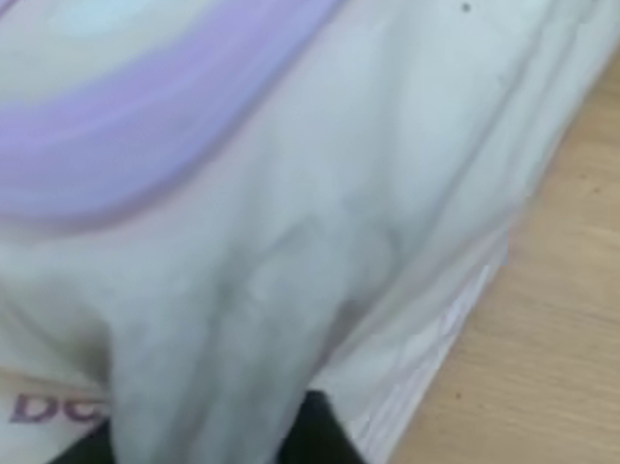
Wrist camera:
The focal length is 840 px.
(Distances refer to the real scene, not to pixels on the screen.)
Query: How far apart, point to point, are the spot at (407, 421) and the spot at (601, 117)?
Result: The vector from the spot at (407, 421) to the spot at (601, 117) has a length of 9.8 cm.
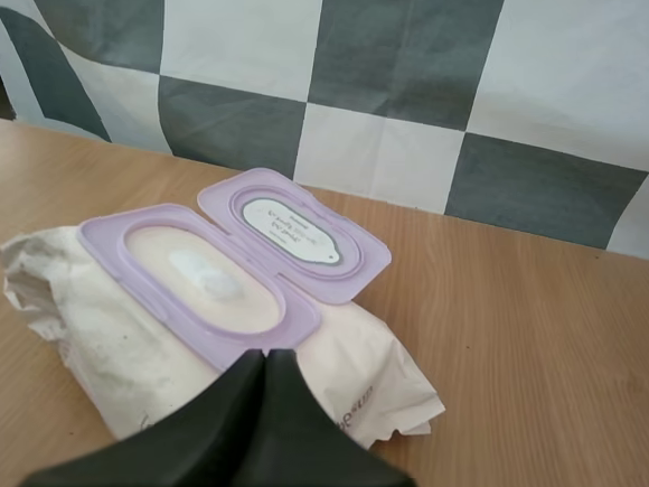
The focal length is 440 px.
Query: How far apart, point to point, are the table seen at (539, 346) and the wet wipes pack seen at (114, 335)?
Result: The vector from the table seen at (539, 346) to the wet wipes pack seen at (114, 335) has a length of 26.4 cm.
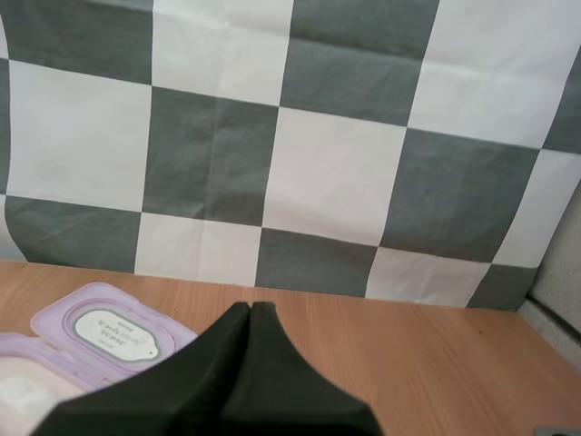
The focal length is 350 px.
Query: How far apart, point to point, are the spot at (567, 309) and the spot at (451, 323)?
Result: The vector from the spot at (567, 309) to the spot at (451, 323) has a length of 14.6 cm.
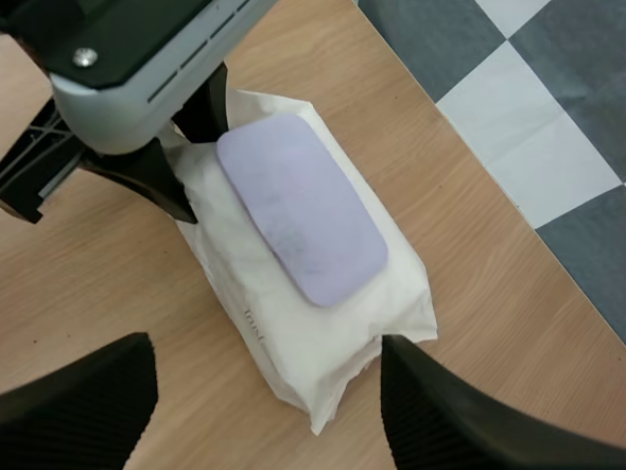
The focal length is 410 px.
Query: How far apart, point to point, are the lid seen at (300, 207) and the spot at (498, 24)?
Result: The vector from the lid seen at (300, 207) to the spot at (498, 24) has a length of 25.7 cm.
